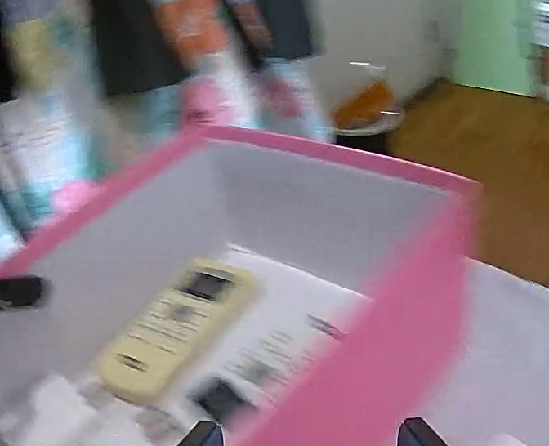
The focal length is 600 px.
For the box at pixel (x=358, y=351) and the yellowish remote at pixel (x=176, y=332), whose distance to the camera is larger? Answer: yellowish remote
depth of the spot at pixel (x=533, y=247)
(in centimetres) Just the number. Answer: 152.6
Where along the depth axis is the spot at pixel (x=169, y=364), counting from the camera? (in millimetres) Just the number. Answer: 366
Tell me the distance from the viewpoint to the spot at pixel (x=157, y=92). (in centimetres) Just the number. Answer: 110.5
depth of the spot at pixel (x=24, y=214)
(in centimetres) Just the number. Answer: 92.3
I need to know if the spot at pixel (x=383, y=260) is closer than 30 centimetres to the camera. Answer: No
